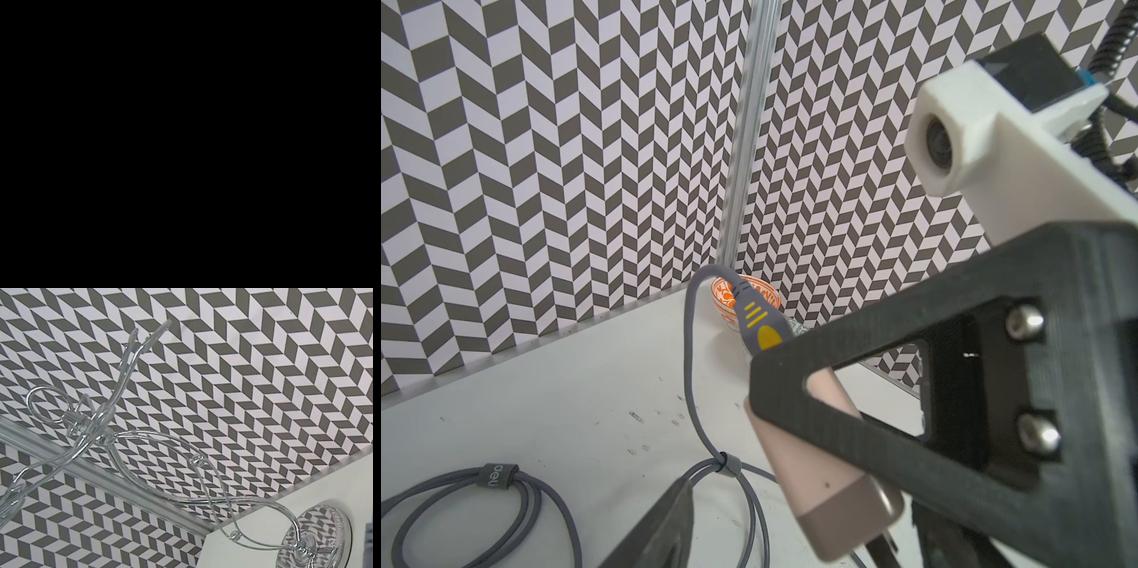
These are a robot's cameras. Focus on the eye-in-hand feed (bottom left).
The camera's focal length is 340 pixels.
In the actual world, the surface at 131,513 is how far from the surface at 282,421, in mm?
467 millimetres

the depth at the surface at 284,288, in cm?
38 centimetres

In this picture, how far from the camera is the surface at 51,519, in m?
0.78 metres

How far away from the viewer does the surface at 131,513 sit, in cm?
85 centimetres

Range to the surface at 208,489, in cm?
75 centimetres

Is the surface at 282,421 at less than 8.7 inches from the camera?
No

